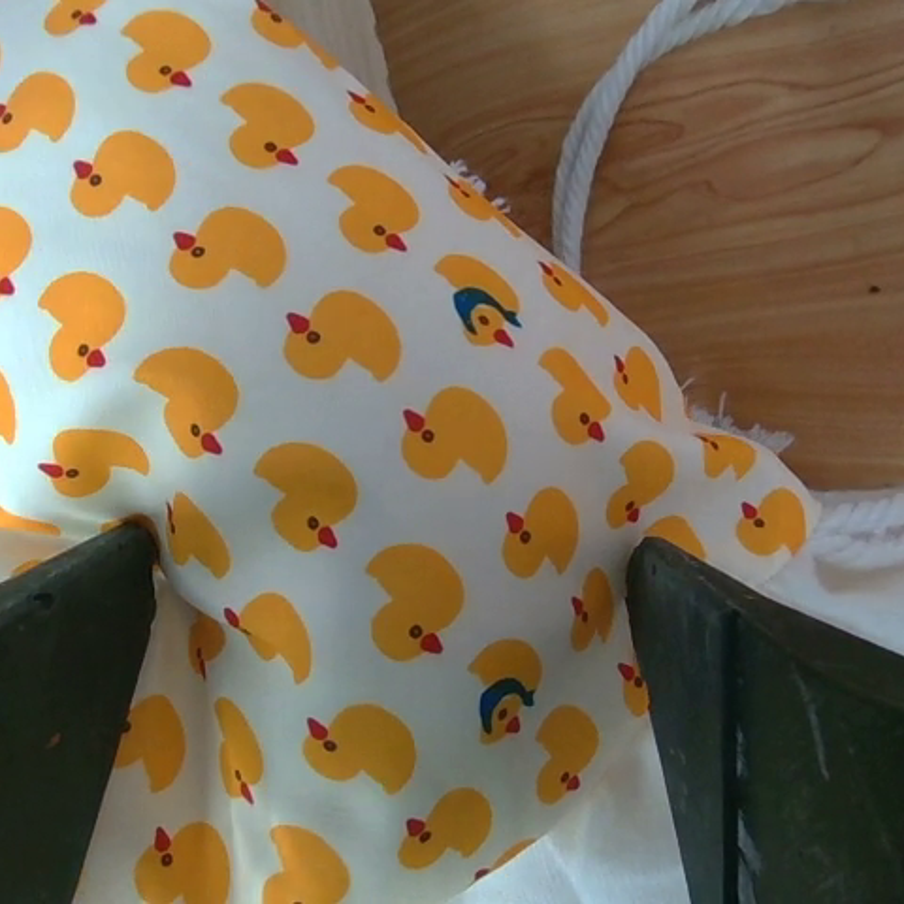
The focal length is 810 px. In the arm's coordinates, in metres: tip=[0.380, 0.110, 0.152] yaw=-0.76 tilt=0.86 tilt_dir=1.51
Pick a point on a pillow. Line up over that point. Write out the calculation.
Pillow: at (255, 353)
Spot straight below the gripper: (389, 544)
Error right in the image ~ -0.005 m
Error up in the image ~ 0.038 m
Image right, in the arm's axes = (cos(yaw), sin(yaw)) = (cos(-0.76), sin(-0.76)) = (0.725, -0.689)
Image up, in the arm's axes = (-sin(yaw), cos(yaw)) = (0.689, 0.725)
Move = error right * image right + error up * image up = -0.005 * (0.725, -0.689) + 0.038 * (0.689, 0.725) = (0.023, 0.031) m
Target = tip + move = (0.380, 0.110) + (0.023, 0.031) = (0.403, 0.141) m
Distance to move = sqrt(0.023**2 + 0.031**2) = 0.039 m
Lined up before the move (within 0.02 m)? 0.039 >= 0.02, so no
